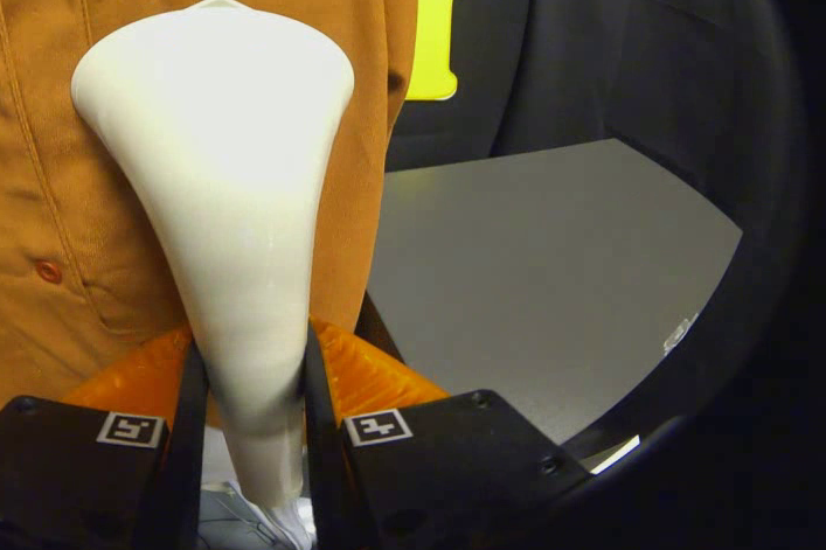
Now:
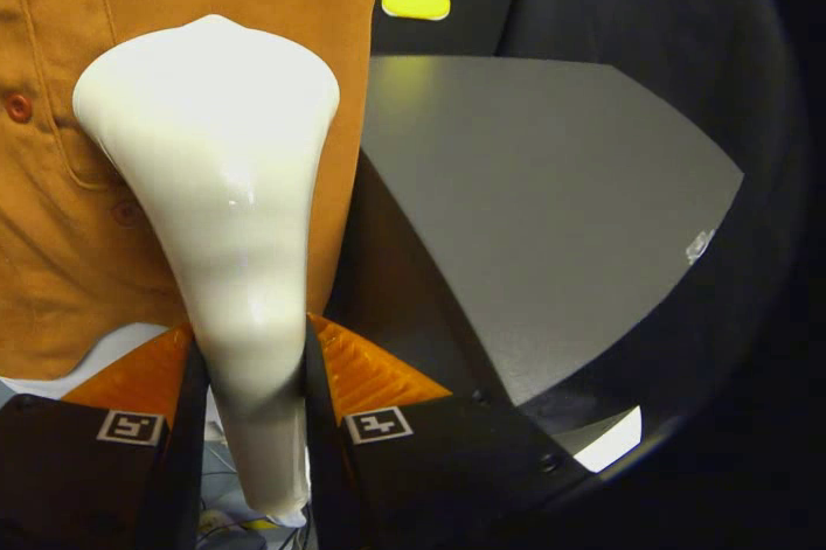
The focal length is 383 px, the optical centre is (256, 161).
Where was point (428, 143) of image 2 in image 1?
[432, 275]
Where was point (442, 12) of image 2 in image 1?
[448, 91]
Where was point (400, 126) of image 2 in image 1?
[406, 258]
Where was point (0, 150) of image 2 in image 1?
[30, 296]
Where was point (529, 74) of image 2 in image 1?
[535, 171]
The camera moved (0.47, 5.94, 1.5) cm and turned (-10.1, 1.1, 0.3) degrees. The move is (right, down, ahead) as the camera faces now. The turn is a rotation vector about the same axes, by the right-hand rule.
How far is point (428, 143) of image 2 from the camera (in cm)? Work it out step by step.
Match in image 1: (432, 275)
Lens distortion: too large to triangulate
Estimated depth ~ 22.6 cm
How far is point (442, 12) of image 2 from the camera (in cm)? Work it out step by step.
Match in image 1: (448, 91)
Lens distortion: too large to triangulate
Estimated depth ~ 71.9 cm
